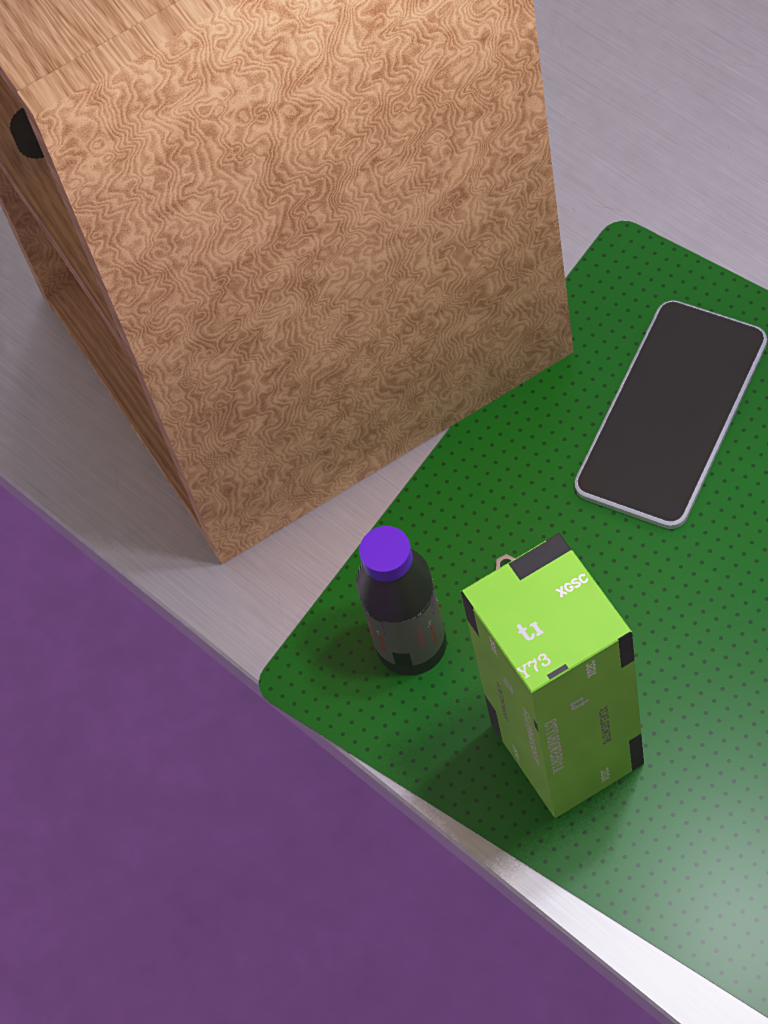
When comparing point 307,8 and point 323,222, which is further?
point 323,222

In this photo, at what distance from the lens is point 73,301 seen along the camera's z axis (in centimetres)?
168.0

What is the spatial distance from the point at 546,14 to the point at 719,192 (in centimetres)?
20.3

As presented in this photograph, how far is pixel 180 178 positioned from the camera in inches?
49.71

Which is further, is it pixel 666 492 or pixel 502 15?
pixel 666 492

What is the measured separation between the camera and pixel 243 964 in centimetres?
221.1

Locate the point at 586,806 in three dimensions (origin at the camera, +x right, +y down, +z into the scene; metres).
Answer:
(0.123, 0.179, 1.479)

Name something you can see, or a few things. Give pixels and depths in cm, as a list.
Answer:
- bottle (400, 603): 144.9 cm

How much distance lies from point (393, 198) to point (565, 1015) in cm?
100.3

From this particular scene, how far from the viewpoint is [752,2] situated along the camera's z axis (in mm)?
1748

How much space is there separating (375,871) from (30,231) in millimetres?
836

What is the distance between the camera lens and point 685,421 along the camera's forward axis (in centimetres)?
158.5

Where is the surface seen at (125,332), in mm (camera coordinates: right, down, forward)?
(-142, -99, 1338)

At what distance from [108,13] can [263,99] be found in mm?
100

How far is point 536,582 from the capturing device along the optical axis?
133.9cm

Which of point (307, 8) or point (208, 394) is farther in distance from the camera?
point (208, 394)

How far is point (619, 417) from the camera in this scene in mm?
1592

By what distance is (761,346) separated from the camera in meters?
1.604
